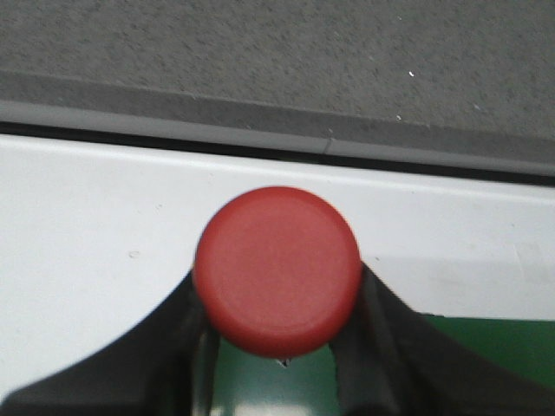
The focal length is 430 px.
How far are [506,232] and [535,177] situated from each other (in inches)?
3.96

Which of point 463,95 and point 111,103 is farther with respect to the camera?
point 463,95

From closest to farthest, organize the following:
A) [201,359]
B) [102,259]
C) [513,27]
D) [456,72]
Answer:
[201,359], [102,259], [456,72], [513,27]

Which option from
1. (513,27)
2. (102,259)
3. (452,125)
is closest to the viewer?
(102,259)

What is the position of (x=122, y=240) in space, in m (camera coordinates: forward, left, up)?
(0.395, 0.143, -0.046)

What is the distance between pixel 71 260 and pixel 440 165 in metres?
0.405

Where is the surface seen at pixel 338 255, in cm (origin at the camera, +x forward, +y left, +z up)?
(9.0, -1.3, -1.4)

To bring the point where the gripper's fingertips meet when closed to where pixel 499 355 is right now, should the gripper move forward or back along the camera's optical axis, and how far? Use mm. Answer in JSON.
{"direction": "forward", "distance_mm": 214}

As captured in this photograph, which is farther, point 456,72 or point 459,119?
point 456,72

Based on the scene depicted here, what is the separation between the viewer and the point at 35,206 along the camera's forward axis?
0.396m

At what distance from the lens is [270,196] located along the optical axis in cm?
9.7

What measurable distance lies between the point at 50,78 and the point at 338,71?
0.254 m

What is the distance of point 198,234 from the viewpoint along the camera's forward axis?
1.349 ft

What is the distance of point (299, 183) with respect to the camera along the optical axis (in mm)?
460

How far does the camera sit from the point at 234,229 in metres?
0.091

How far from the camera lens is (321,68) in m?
0.413

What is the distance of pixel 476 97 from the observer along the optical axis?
16.98 inches

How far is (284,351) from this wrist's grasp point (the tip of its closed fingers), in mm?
35

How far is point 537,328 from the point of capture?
345 millimetres

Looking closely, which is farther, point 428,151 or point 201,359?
point 428,151

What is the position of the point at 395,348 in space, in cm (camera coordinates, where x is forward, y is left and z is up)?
(7.1, -1.9, -2.6)

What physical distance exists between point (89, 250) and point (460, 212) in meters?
0.382

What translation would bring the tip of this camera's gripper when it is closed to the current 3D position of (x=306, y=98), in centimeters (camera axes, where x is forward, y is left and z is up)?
(27.5, -2.6, 11.7)

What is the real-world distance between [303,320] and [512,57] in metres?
0.495

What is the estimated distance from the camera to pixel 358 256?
94 mm

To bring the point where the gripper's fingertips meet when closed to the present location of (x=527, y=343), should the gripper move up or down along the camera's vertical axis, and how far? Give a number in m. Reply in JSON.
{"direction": "down", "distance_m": 0.087}

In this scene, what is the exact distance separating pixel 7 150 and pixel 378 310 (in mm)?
441
